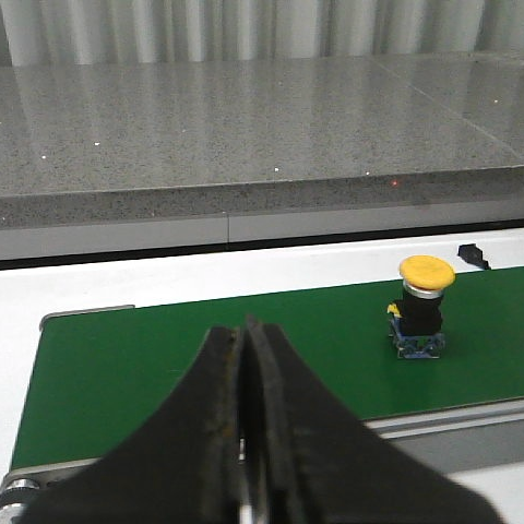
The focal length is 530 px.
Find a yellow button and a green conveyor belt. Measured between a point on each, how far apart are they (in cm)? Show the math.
Yellow button: at (426, 272), depth ≈ 38.4 cm
Green conveyor belt: at (107, 366), depth ≈ 40.9 cm
Difference in the image plane ≈ 24.5 cm
Depth difference = 40.9 − 38.4 = 2.5 cm
Distance = √(difference in the image plane² + depth difference²) = √(24.5² + 2.5²) = 24.6 cm
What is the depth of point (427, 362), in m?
0.405
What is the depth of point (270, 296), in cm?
48.0
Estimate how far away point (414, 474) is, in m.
0.064
